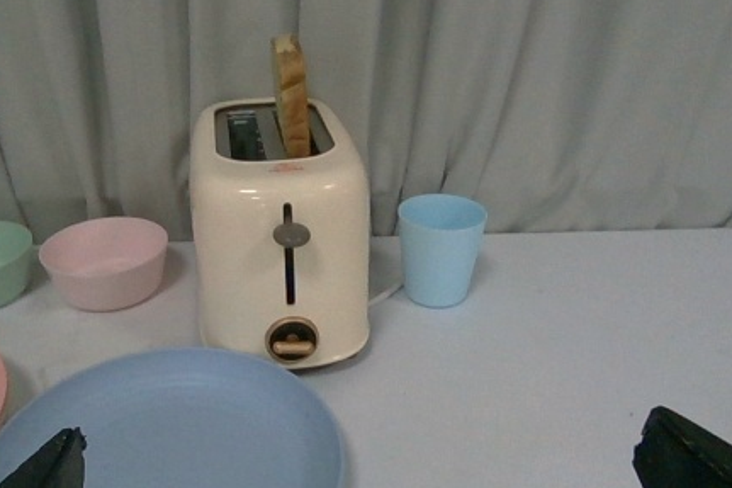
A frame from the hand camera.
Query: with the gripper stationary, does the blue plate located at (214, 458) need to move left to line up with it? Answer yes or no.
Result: no
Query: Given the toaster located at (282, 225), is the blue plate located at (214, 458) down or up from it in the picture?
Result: down
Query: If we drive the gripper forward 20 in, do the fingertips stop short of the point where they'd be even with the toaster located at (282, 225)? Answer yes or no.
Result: no
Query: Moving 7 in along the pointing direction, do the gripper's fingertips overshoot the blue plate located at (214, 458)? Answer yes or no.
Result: no
